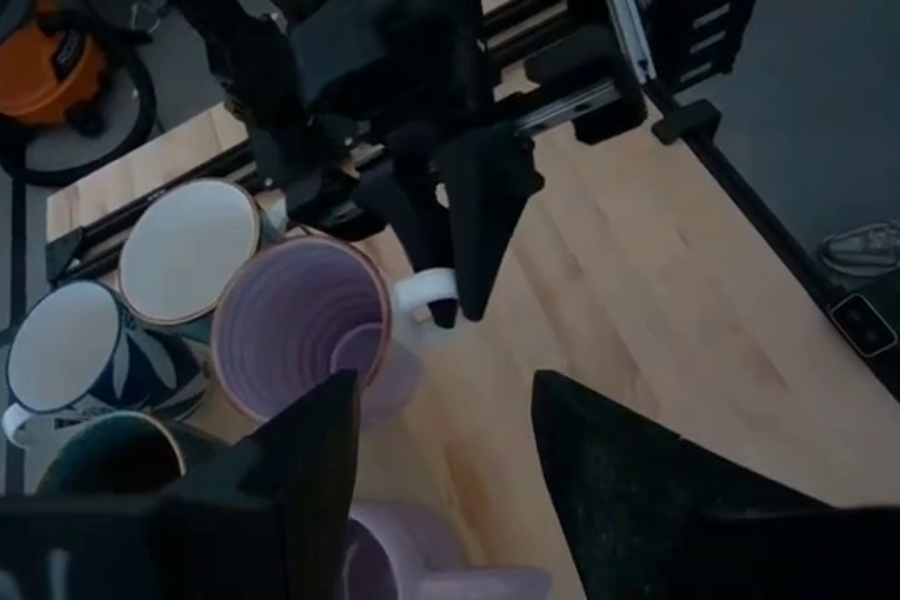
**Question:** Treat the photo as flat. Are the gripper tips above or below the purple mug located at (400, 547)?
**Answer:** above

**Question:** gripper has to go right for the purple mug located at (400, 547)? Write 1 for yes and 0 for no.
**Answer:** 0

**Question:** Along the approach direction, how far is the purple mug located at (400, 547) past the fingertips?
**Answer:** 9.0 cm

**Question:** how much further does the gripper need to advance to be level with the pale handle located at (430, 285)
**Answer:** 13.0 cm

